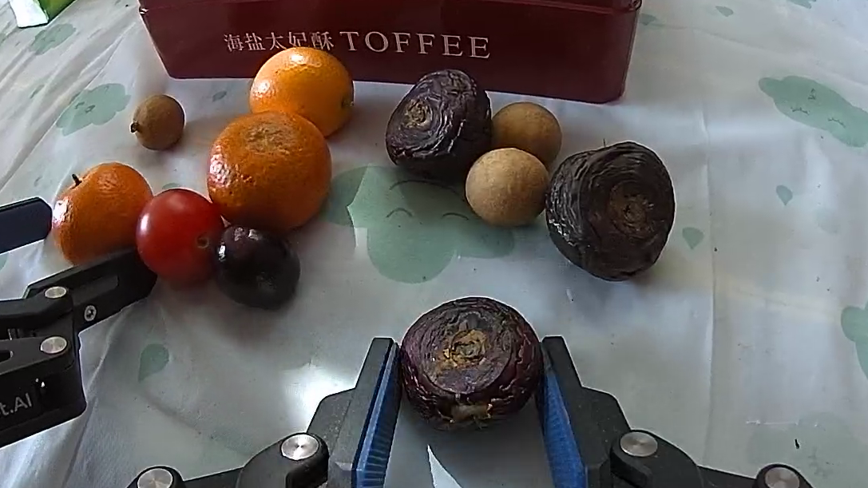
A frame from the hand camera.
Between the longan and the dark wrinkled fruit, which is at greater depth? the longan
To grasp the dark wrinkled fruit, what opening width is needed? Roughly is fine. 0.03 m
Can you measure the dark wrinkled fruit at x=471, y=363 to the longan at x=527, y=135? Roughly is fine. 0.08 m
